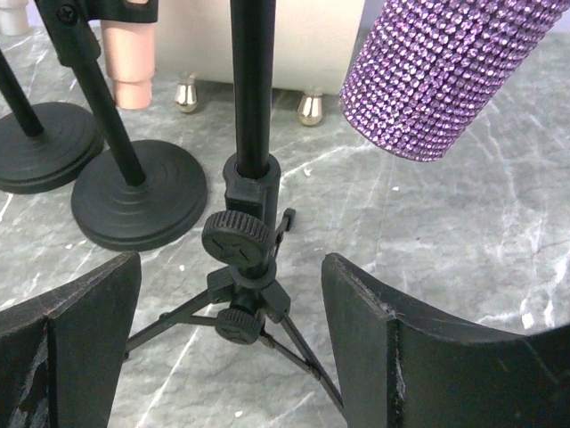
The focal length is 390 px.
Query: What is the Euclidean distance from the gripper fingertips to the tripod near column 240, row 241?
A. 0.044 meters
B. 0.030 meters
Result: B
